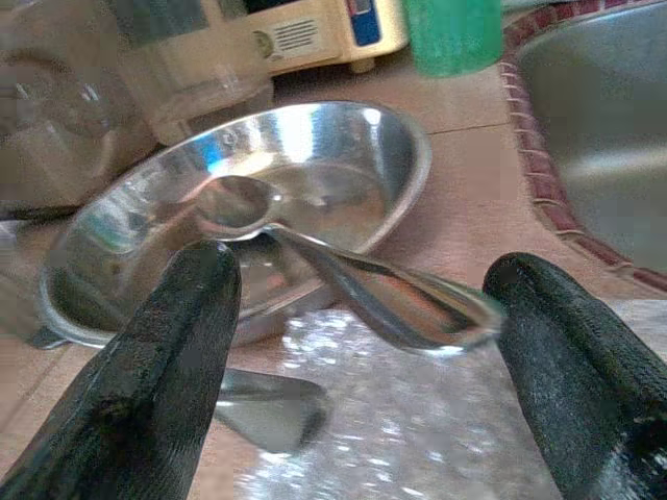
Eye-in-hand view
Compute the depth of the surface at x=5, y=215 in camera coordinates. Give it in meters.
0.270
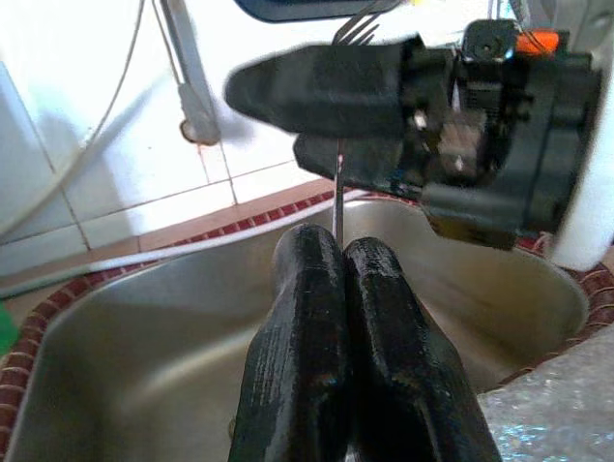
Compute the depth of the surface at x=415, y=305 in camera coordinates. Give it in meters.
0.070
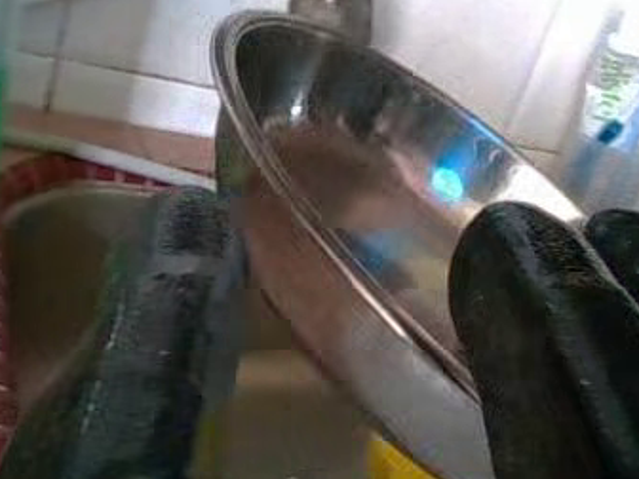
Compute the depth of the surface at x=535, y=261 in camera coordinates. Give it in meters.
0.086
